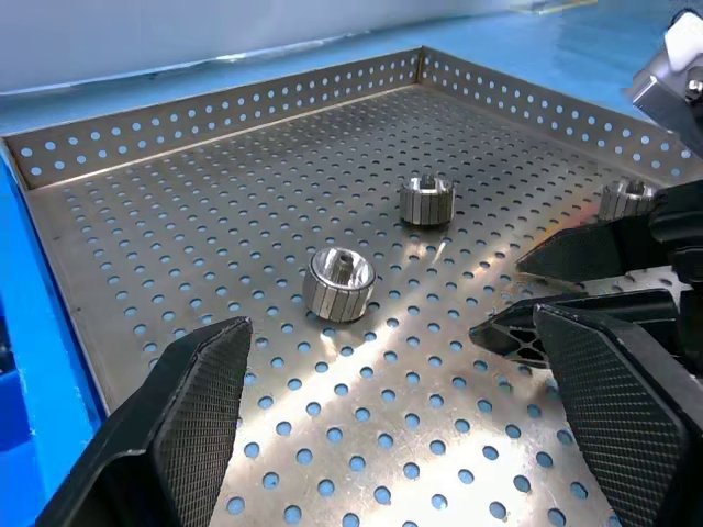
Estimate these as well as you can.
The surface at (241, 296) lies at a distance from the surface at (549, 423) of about 7.2 in.
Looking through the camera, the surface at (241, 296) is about 10.6 in away.
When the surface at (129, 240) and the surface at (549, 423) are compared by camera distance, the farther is the surface at (129, 240).
